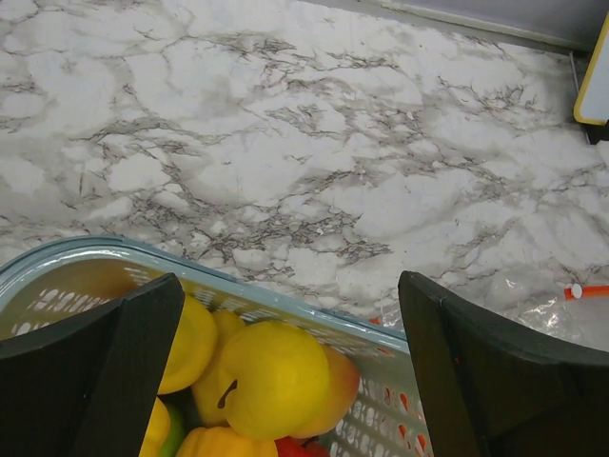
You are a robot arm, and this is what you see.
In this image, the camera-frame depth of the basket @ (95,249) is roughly 20 cm.
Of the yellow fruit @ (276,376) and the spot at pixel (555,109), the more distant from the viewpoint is the spot at pixel (555,109).
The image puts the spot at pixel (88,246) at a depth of 19 cm.
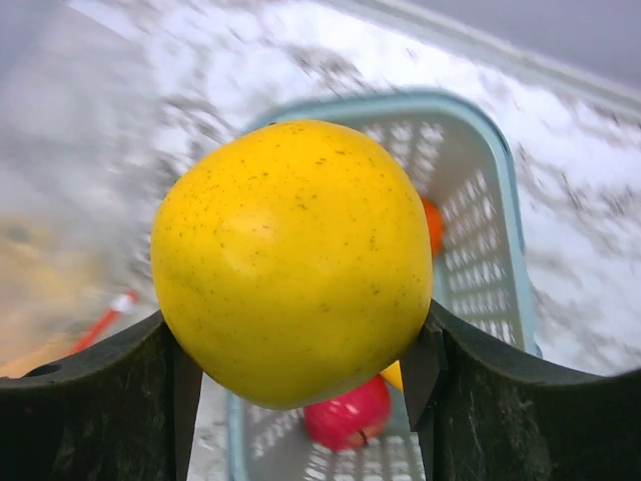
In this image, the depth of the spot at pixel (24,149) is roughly 51 cm.
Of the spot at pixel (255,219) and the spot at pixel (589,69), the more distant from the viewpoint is the spot at pixel (589,69).
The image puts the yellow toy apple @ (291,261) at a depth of 8 cm.
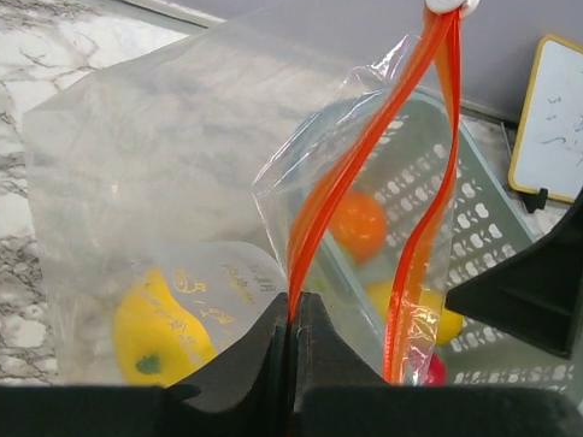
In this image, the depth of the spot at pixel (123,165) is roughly 46 cm.
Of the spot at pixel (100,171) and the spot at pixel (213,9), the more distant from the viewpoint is the spot at pixel (213,9).
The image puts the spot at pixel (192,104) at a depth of 51 cm.
